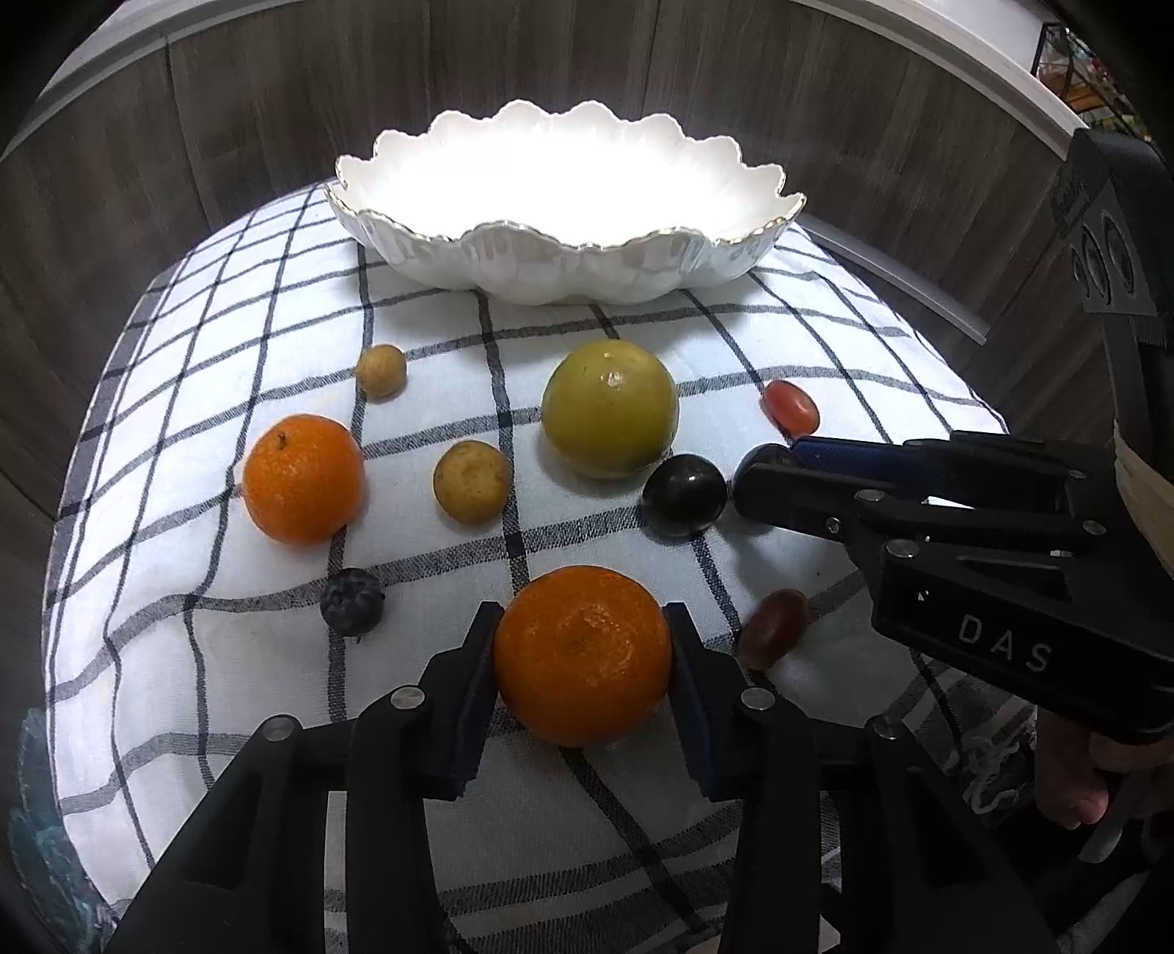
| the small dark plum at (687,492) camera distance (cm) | 14.0 |
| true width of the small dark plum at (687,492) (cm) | 3.0 |
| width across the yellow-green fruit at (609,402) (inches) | 1.8 |
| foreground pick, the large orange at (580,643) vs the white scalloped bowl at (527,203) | large orange |
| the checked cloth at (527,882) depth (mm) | 91 |
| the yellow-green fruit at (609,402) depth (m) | 0.136 |
